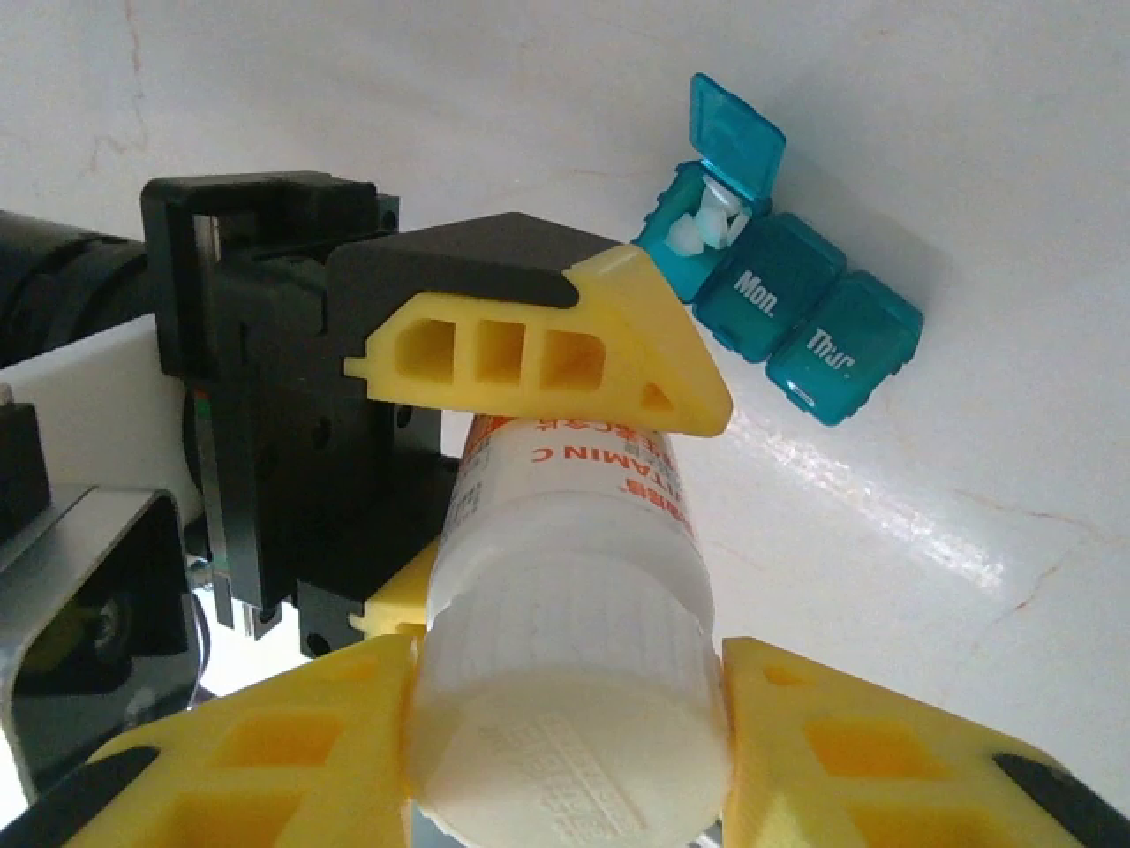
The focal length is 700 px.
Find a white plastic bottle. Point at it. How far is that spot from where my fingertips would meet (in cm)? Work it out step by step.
Where the fingertips would meet: at (571, 672), depth: about 9.4 cm
White plastic bottle: at (567, 719), depth: about 7.3 cm
Ahead = object depth - fingertip depth = 7.3 - 9.4 = -2.1 cm
Right of the fingertips: about -0.1 cm
Down from the fingertips: about -0.2 cm
Distance = sqrt(ahead^2 + right^2 + down^2) = sqrt((-2.1)^2 + (-0.1)^2 + (-0.2)^2) = 2.1 cm
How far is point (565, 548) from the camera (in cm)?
9.0
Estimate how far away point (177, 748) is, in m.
0.06
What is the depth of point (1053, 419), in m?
0.20
